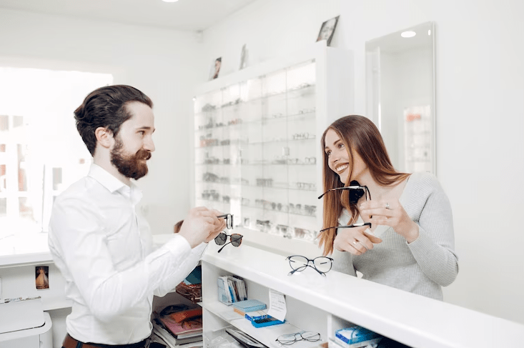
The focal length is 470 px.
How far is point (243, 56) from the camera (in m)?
5.000
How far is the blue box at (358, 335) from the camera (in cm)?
133.9
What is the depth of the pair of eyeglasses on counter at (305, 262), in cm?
170.4
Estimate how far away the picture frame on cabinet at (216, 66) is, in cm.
557.4
